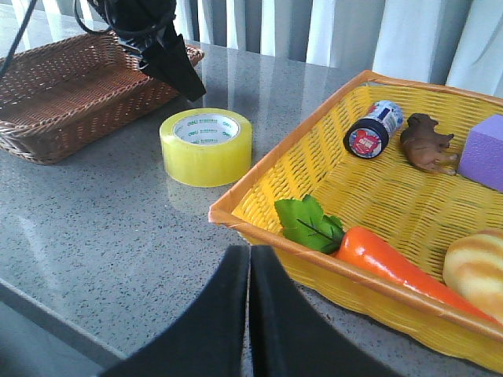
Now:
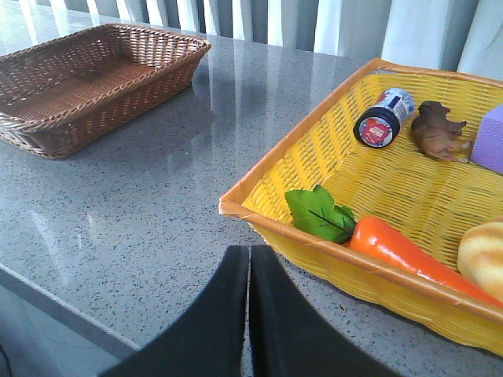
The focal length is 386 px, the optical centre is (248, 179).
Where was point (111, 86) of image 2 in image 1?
[103, 92]
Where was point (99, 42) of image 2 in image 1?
[92, 47]
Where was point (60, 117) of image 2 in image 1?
[51, 122]
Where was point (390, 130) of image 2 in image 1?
[379, 142]
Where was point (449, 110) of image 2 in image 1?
[437, 122]
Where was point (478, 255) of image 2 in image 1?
[463, 267]
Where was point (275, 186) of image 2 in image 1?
[265, 195]
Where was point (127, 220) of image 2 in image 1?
[116, 227]
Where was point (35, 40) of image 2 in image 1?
[28, 44]
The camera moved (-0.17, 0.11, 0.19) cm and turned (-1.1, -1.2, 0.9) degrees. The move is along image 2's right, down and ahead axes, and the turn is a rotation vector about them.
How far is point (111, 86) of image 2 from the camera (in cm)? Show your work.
In image 1: (103, 92)
Lens distortion: small
Without the rotation = (103, 92) rotated by (1.1, 1.2, -0.9) degrees = (110, 87)
Shift in x = 110 - 111 = -1 px, too small to triangulate
Depth: about 64.6 cm
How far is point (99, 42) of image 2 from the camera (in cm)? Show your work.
In image 1: (92, 47)
Lens distortion: small
Without the rotation = (92, 47) rotated by (1.1, 1.2, -0.9) degrees = (98, 42)
Shift in x = 98 - 99 = -1 px, too small to triangulate
Depth: about 71.9 cm
